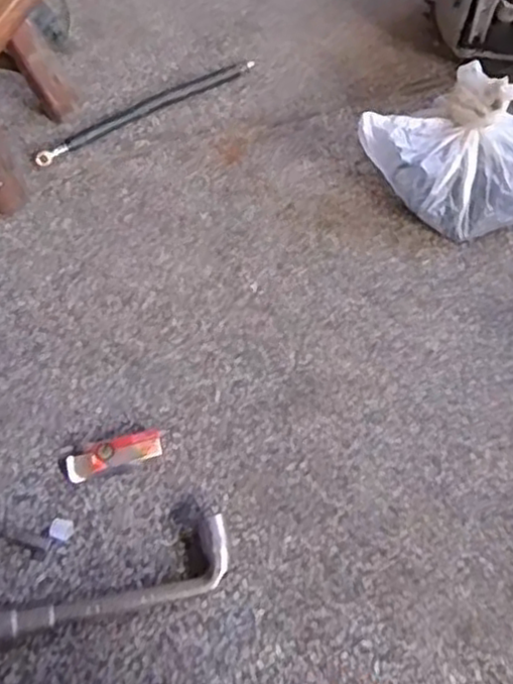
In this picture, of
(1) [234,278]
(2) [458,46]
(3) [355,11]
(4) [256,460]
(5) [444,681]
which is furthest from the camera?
(3) [355,11]

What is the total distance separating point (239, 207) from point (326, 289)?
0.15m

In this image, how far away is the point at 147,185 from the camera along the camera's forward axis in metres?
0.88

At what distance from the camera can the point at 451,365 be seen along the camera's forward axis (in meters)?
0.77

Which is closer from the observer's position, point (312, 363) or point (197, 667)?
point (197, 667)

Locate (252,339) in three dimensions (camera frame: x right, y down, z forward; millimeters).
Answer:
(-4, -5, 789)

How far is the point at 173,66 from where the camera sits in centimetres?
96.7

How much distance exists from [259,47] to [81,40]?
24.6 centimetres

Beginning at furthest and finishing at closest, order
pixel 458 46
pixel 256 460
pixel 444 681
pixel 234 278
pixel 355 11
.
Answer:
1. pixel 355 11
2. pixel 458 46
3. pixel 234 278
4. pixel 256 460
5. pixel 444 681

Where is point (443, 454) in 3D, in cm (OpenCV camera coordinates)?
(18.4, 10.8, 73.4)

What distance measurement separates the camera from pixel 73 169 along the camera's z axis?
88.4cm

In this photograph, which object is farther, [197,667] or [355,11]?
[355,11]

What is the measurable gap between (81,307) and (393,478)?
1.216 ft

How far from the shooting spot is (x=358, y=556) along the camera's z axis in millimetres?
697

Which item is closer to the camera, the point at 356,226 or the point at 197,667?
the point at 197,667

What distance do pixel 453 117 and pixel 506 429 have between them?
0.35 m

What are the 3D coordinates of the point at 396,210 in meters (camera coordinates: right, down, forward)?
(0.167, -0.157, 0.857)

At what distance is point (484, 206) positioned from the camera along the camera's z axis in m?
0.81

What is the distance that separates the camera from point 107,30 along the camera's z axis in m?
1.00

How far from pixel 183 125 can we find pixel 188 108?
2.8 centimetres

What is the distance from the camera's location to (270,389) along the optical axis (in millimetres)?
765

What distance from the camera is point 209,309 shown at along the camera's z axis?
2.642 ft

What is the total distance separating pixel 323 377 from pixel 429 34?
20.56 inches
